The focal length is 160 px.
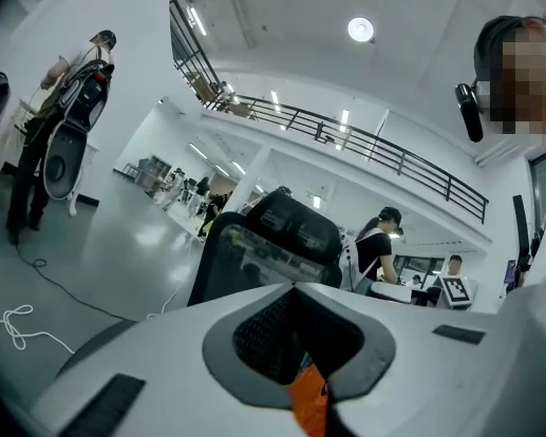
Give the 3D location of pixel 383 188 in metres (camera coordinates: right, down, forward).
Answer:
(1.940, -0.506, 2.366)

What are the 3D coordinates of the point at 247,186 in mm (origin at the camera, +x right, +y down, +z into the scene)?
(-461, -572, 2838)

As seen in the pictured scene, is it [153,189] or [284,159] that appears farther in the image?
[153,189]

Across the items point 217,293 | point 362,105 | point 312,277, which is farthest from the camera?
point 362,105

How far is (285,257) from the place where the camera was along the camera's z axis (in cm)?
55.9

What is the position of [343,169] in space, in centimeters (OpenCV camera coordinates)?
(124.8, -87.0, 256.8)

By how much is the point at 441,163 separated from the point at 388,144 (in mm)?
1589

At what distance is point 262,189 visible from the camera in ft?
17.652

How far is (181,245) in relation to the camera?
260.8 centimetres

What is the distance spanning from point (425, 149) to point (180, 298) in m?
5.110

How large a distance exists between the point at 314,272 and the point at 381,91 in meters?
4.615

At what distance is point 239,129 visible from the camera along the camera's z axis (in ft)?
10.592

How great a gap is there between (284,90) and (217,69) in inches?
100.52

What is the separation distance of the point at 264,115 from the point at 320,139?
162.6cm

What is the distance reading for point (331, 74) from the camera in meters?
2.998

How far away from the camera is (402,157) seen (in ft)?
8.091

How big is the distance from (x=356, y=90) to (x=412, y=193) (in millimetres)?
2877

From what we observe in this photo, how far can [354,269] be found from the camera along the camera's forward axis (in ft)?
3.187

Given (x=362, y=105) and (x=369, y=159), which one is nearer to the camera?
(x=369, y=159)

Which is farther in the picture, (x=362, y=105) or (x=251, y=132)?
(x=362, y=105)

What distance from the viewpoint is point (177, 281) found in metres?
1.675

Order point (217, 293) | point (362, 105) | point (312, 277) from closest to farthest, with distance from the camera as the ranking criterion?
point (217, 293) → point (312, 277) → point (362, 105)

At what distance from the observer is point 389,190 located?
234.0 centimetres
